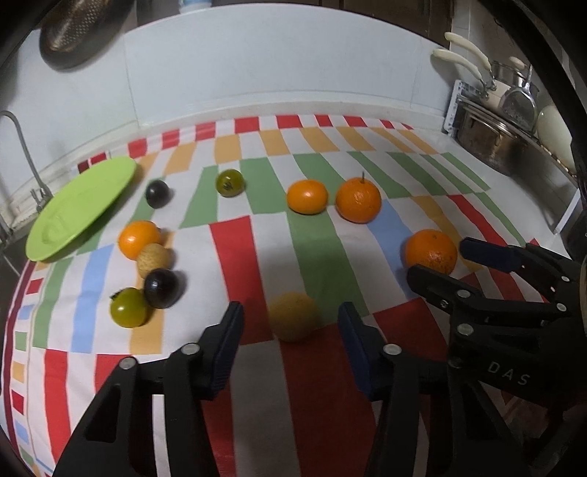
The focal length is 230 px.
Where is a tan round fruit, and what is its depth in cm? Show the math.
Pixel: (294, 316)
Opposite edges: (269, 324), (318, 308)
Apparent span = sqrt((318 - 269)^2 + (324 - 308)^2) = 52 px
True span ≈ 2.8 cm
Distance = focal length * true span / apparent span = 230 * 2.8 / 52 = 12.4 cm
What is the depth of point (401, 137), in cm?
35.5
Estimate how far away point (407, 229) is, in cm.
18.7
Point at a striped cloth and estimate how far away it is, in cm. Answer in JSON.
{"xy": [257, 257], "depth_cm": 16.4}
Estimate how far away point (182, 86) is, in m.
0.280
